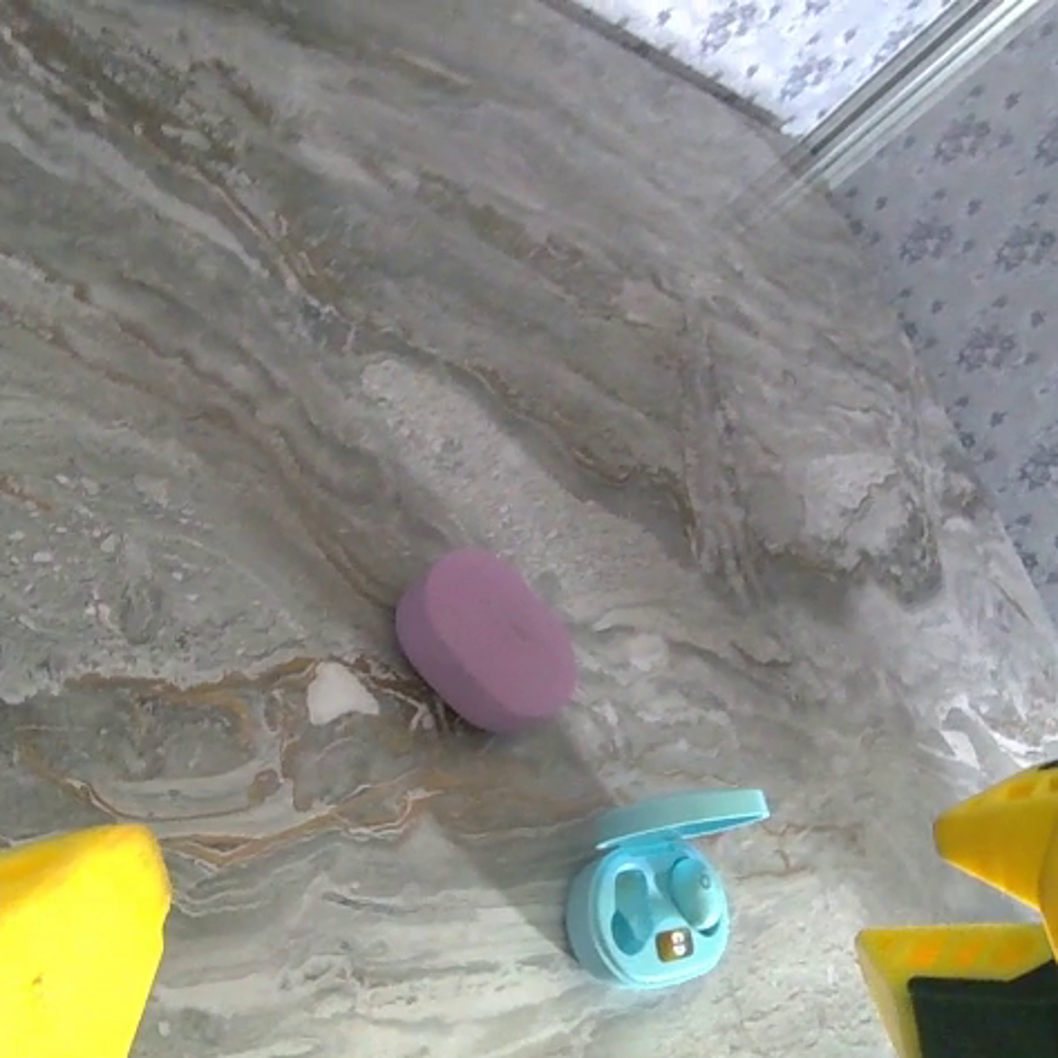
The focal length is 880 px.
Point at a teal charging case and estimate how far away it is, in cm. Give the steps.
Position in the image: (647, 907)
Endpoints: (626, 987), (687, 793)
Size in the image = √((687 − 626)² + (987 − 793)²) = 203 px
Actual size ≈ 5.9 cm
Depth = focal length × actual size / size in the image = 880 × 5.9 / 203 = 25.6 cm
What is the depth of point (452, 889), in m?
0.246
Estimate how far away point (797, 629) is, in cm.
42.1
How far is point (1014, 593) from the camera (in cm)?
62.8
